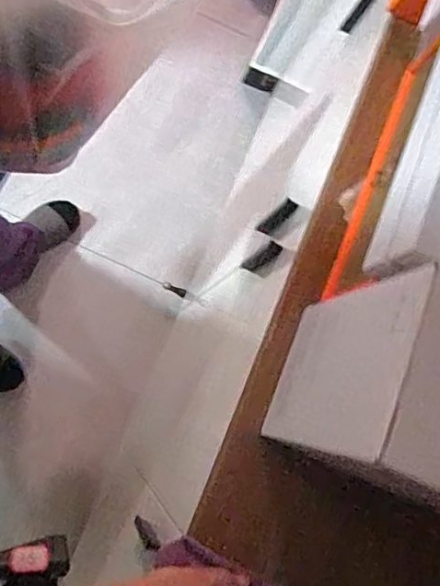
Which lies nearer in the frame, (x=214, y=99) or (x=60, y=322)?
(x=60, y=322)

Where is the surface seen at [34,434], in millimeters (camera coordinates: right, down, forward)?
(-447, 337, 1243)

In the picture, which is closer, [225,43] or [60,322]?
[60,322]

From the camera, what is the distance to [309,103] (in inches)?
57.93

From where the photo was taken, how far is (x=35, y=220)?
1277 millimetres

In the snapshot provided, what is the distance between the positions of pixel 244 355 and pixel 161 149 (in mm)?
619

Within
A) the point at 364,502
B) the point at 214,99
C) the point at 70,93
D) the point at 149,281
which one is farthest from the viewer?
the point at 214,99

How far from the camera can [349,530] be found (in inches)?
21.89

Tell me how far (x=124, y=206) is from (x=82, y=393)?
1.620 feet

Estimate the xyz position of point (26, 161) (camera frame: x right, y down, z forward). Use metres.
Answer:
(-0.279, -0.188, 0.734)

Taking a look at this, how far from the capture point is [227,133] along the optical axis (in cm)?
152.0

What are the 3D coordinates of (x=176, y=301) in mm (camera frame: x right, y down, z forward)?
(-119, 20, 1357)

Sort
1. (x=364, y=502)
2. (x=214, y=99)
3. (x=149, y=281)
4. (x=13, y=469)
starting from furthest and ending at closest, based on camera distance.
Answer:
(x=214, y=99) → (x=149, y=281) → (x=13, y=469) → (x=364, y=502)

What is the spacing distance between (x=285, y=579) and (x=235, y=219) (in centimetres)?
104.1

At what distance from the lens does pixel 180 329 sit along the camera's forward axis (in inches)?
53.16

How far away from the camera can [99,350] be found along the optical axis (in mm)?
1317

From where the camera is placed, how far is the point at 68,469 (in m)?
1.23

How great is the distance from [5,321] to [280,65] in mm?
958

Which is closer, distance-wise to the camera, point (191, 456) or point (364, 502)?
point (364, 502)

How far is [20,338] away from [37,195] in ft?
1.19

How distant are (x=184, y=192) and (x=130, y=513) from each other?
32.25 inches

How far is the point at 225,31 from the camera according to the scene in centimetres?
156.6

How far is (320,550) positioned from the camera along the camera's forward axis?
55.1cm
